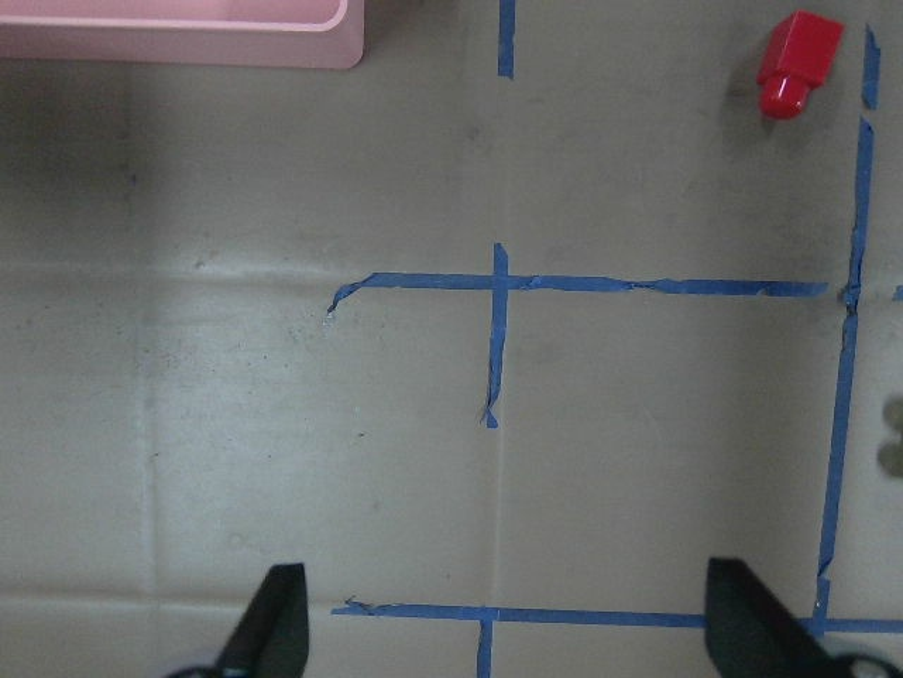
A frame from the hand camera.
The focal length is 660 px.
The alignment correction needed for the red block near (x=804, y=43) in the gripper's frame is 19.9 centimetres to the right and 20.9 centimetres up.
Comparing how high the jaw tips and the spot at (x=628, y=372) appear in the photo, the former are lower.
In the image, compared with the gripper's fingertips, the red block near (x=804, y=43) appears higher.
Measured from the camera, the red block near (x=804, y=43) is 39.4 centimetres away.
